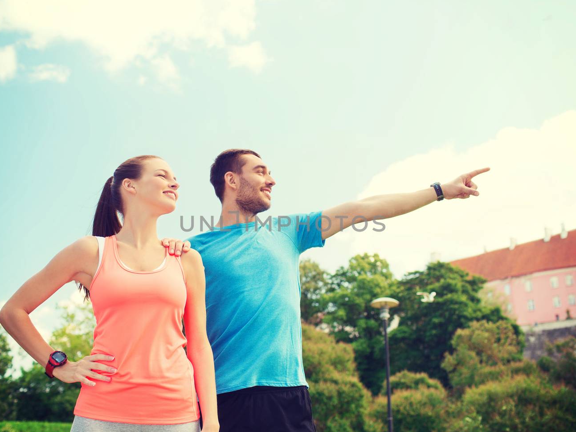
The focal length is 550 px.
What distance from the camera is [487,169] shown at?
13.0ft

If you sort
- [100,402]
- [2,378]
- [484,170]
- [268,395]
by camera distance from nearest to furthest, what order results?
[100,402] → [268,395] → [484,170] → [2,378]

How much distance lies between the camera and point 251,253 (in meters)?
3.13

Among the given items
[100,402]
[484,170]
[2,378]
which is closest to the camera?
[100,402]

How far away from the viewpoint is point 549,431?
1735 cm

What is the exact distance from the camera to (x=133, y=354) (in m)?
2.27

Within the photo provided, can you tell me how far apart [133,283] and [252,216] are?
1.31 metres

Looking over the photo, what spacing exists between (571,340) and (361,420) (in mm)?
10358

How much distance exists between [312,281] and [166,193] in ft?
128

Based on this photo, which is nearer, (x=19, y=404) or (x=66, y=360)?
(x=66, y=360)

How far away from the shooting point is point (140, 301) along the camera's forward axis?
2.30 metres

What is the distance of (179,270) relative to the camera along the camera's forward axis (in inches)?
97.9

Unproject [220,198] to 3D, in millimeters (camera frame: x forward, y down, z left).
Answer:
(3773, -120, 463)

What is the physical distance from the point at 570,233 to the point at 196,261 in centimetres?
5619

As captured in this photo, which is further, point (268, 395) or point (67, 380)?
point (268, 395)

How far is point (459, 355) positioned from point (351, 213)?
89.4ft

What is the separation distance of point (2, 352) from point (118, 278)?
36.3 m

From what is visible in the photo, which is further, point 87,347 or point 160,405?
point 87,347

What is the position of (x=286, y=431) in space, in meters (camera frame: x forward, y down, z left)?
(2.81, 1.10, 0.01)

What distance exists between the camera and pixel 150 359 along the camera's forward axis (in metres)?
2.27

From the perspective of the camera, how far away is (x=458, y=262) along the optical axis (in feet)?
209

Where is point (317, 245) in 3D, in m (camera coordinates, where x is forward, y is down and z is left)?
(3.54, 0.19, -0.19)

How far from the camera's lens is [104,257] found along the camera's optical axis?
240 centimetres
